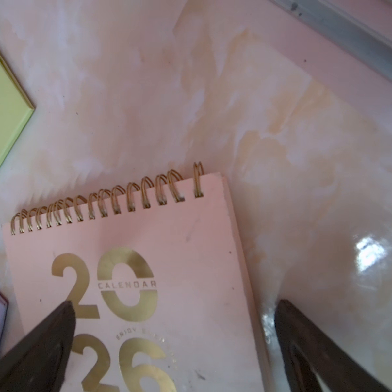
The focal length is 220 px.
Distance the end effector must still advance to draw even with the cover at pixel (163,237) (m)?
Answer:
About 0.017 m.
